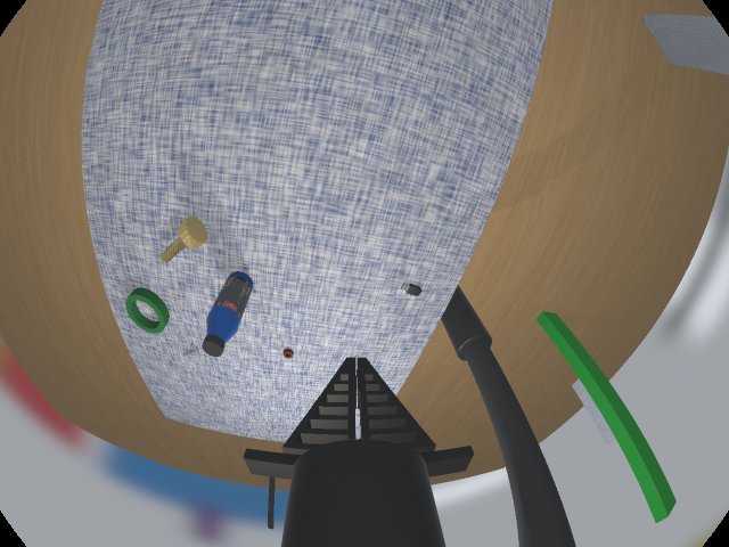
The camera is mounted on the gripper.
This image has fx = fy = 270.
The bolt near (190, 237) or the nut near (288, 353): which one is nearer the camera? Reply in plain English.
For the bolt near (190, 237) versus the nut near (288, 353), closer to the camera is the bolt.
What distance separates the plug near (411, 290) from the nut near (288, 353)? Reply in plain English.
The estimated distance from the nut near (288, 353) to the plug near (411, 290) is 28.9 cm.
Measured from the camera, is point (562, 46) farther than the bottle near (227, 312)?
Yes.
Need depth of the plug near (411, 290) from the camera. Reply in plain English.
The depth of the plug near (411, 290) is 47.2 cm.
